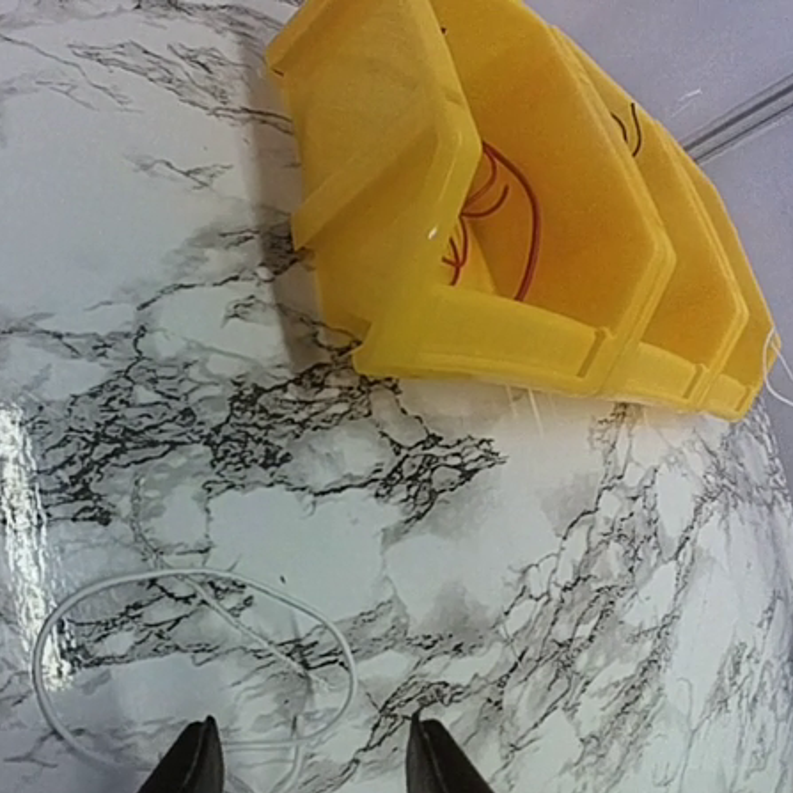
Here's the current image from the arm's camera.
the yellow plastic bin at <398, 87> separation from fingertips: 160 mm
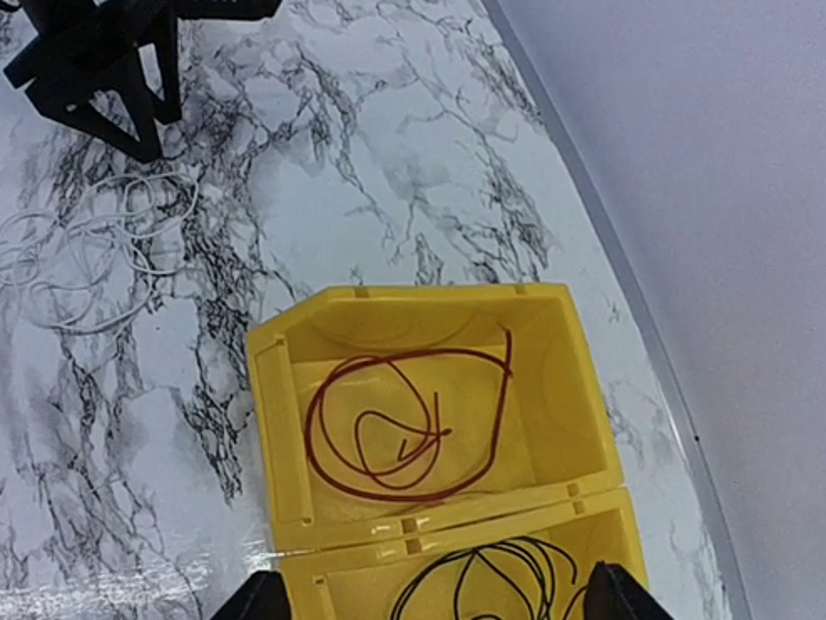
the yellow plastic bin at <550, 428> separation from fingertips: 251 mm
